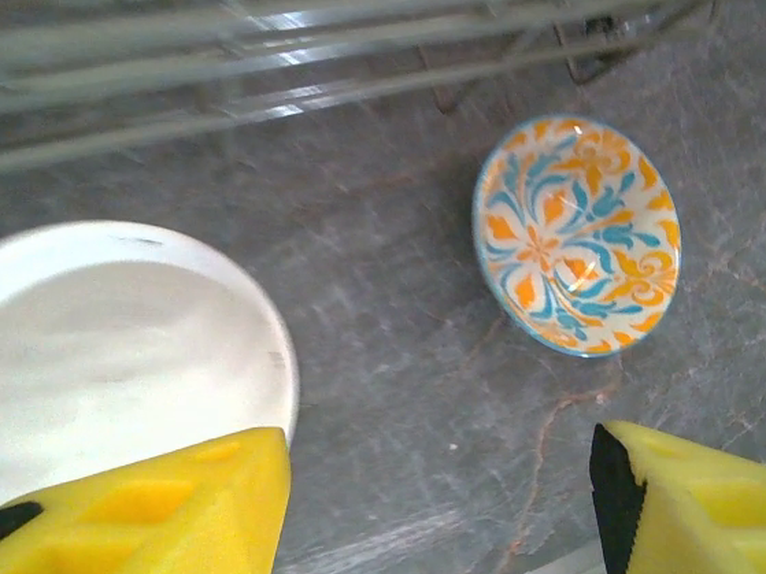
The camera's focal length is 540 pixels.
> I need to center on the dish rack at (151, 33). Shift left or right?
left
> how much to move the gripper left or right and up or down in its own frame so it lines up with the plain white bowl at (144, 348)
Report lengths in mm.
left by 113 / down by 51
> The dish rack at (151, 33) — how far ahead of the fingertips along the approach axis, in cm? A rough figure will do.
5
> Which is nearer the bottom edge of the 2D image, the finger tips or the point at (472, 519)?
the point at (472, 519)
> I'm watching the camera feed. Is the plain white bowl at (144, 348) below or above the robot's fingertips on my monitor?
above
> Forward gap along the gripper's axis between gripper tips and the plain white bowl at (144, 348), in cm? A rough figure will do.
10
